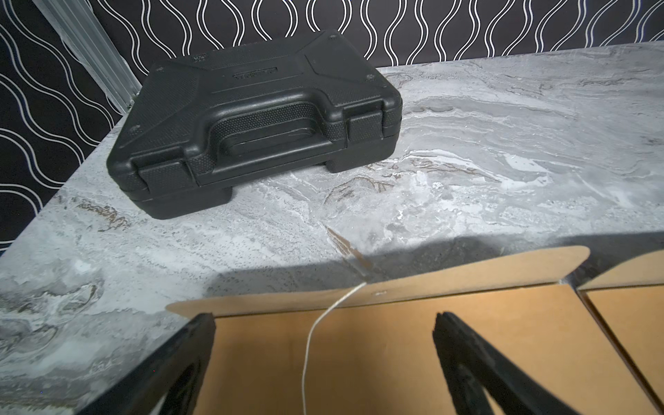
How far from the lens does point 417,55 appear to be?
38.7 cm

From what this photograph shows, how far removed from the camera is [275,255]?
175 mm

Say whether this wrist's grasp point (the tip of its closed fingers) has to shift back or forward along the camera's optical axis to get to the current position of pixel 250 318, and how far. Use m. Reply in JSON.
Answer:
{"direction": "forward", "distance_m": 0.050}

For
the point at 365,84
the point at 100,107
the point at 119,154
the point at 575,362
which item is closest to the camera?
the point at 575,362

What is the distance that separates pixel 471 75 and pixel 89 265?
46.8 centimetres

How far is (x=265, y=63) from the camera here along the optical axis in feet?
0.780

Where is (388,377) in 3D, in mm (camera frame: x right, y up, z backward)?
(32, -90, -123)

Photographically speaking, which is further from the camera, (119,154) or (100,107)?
(100,107)

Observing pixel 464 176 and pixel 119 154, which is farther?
pixel 464 176

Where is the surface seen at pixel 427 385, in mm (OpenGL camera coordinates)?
(52, -92, -120)

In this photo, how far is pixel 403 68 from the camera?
358 mm

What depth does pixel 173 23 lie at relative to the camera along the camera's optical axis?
0.358 m

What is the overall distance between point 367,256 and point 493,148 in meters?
0.174

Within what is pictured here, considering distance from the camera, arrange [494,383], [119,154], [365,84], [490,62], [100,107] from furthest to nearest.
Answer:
1. [490,62]
2. [100,107]
3. [365,84]
4. [119,154]
5. [494,383]

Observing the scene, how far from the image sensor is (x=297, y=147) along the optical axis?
18.6 centimetres

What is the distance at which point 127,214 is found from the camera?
0.210m

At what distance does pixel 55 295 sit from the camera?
16.7cm

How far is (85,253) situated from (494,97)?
447 mm

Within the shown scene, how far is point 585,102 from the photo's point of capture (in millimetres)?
274

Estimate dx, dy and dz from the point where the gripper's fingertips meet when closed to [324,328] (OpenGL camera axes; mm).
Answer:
(-2, -24, -44)

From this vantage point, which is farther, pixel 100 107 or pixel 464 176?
pixel 100 107

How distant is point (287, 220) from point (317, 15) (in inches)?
12.46

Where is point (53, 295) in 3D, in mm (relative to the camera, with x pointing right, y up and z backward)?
(-197, -67, -167)

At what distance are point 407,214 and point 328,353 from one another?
112 millimetres

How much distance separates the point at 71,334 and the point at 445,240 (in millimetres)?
262

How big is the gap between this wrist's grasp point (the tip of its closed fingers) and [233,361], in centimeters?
7.4

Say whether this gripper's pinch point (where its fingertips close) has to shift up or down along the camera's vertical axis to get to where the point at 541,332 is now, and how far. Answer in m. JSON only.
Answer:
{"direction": "down", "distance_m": 0.022}
